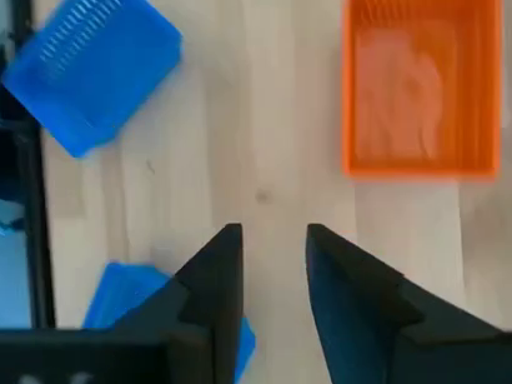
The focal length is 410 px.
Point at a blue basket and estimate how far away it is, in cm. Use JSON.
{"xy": [86, 71], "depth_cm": 43.6}
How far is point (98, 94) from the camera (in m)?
0.434
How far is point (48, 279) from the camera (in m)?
0.455
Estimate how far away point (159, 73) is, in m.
0.385
